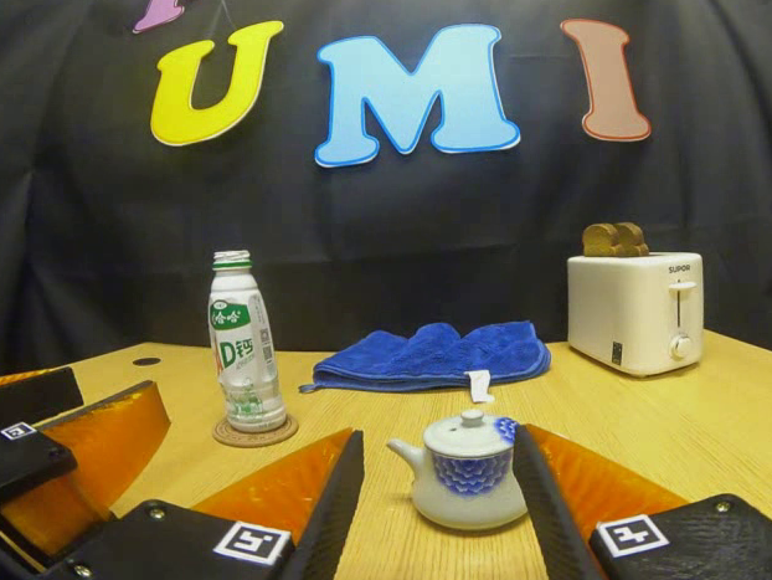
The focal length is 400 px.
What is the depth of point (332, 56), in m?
0.643
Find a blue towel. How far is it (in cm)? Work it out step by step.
Pixel: (390, 363)
Endpoints: (316, 366), (545, 346)
Apparent size = sqrt((545 - 316)^2 + (366 - 346)^2) = 230 px
Physical size ≈ 29.9 cm
Depth = focal length * physical size / apparent size = 400 * 29.9 / 230 = 52.0 cm
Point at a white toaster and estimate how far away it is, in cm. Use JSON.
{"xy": [633, 292], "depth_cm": 40.2}
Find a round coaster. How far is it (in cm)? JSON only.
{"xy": [225, 431], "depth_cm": 31.2}
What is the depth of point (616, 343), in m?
0.430
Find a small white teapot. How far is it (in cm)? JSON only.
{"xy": [467, 497], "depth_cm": 17.5}
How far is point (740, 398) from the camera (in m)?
0.274
